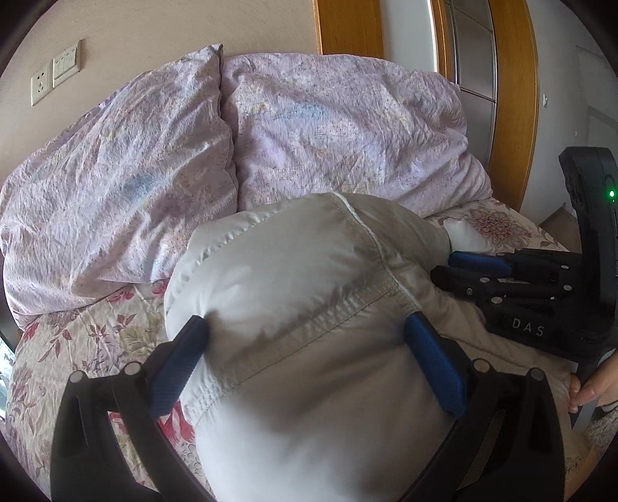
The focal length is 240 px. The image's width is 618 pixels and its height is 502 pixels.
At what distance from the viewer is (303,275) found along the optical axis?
103 millimetres

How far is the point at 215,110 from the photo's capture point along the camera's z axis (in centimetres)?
27.4

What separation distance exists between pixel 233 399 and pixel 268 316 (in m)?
0.040

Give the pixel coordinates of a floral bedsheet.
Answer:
(97,336)

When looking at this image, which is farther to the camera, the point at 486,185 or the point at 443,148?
the point at 486,185

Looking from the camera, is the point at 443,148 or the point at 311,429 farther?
the point at 443,148

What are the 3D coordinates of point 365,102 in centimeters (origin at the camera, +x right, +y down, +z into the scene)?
(9.3, -23.9, 31.6)

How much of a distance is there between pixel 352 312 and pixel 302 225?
0.051m

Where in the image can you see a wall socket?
(39, 88)

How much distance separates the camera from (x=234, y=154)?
331 mm

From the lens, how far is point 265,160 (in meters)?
0.322

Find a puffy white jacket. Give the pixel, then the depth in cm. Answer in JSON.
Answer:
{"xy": [309, 250], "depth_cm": 11.1}

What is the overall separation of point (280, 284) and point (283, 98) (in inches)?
11.74

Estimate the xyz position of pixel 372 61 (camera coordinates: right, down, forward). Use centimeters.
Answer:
(12.0, -35.3, 32.3)

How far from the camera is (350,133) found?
1.022 feet

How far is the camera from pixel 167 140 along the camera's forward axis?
0.252 metres

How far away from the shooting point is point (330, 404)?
79mm

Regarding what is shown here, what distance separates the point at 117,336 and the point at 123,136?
27.6 cm

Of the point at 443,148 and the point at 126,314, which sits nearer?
the point at 126,314

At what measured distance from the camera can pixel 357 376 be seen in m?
0.088
